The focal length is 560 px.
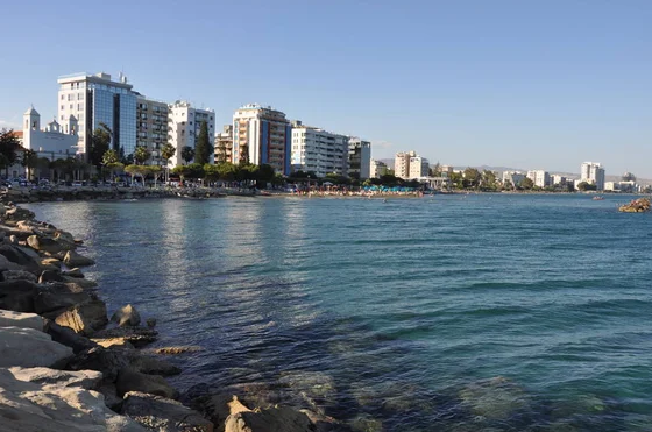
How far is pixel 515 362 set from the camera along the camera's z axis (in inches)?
475

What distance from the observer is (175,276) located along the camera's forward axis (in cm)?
2237

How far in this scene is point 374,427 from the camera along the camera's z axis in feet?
29.0

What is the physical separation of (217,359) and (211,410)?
3.03 metres

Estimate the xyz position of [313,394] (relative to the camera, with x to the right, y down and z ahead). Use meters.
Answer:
(-0.22, 3.20, 10.11)

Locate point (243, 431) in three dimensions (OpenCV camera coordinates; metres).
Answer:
(-1.04, 2.72, 7.12)

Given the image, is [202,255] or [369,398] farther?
[202,255]

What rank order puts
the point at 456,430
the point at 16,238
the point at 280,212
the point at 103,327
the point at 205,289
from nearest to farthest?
1. the point at 456,430
2. the point at 103,327
3. the point at 205,289
4. the point at 16,238
5. the point at 280,212

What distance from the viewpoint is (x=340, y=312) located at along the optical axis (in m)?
16.5

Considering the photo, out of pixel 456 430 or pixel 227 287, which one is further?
pixel 227 287

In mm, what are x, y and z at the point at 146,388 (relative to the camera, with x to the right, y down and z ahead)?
(-2873, 2753, 8975)

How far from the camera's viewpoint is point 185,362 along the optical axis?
460 inches

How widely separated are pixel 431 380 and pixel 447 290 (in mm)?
9229

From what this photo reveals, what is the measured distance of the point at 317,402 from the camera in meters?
9.75

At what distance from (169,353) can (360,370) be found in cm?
418

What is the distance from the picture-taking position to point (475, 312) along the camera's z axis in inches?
648

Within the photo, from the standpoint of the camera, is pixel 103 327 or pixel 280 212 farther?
pixel 280 212

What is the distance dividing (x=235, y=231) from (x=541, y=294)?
27882 millimetres

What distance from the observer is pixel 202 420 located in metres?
7.78

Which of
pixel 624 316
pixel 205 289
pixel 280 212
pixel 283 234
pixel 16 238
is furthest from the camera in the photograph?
pixel 280 212

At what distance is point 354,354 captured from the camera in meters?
12.5

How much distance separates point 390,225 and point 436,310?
37052 millimetres

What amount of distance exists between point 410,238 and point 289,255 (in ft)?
44.3
